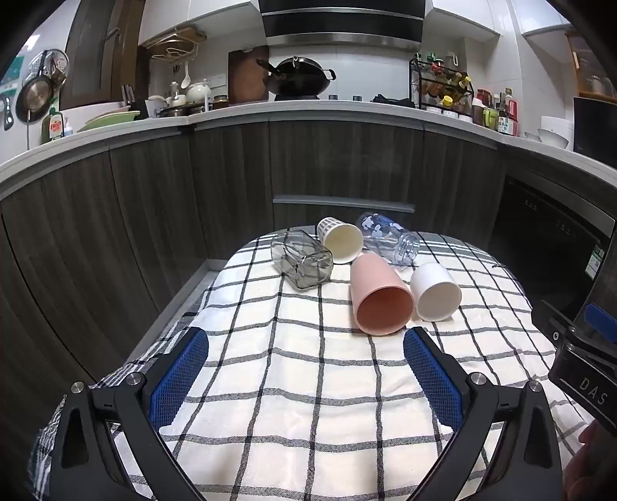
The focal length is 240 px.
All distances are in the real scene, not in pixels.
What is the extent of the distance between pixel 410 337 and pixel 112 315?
2.660 feet

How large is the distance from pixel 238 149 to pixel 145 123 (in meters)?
0.398

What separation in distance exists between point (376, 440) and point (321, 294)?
0.219 meters

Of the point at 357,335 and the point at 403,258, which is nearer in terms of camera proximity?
the point at 357,335

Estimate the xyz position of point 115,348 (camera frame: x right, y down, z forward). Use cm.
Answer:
(-62.5, 28.5, 54.9)

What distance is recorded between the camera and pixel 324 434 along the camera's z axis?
0.558ft

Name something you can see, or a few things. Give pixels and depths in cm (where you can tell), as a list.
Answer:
- cream paper cup (340, 239): 39.8 cm
- wok (301, 79): 81.3 cm
- checked cloth (309, 385): 21.6 cm
- white cup (436, 292): 26.6 cm
- pink cup (380, 297)
- smoky square glass (303, 259)

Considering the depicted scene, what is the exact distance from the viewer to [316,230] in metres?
0.525

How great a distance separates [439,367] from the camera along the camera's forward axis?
73 mm

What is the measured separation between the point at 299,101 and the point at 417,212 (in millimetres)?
628

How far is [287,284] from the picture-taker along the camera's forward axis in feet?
1.189

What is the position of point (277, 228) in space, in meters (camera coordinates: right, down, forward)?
(-0.122, -0.143, 1.013)

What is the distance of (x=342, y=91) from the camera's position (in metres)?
1.104

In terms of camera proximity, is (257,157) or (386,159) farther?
(257,157)

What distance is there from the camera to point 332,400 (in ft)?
0.661

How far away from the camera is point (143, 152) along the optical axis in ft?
1.990

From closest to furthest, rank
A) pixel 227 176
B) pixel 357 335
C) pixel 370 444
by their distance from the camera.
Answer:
pixel 370 444 → pixel 357 335 → pixel 227 176

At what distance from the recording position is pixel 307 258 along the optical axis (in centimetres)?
33.3
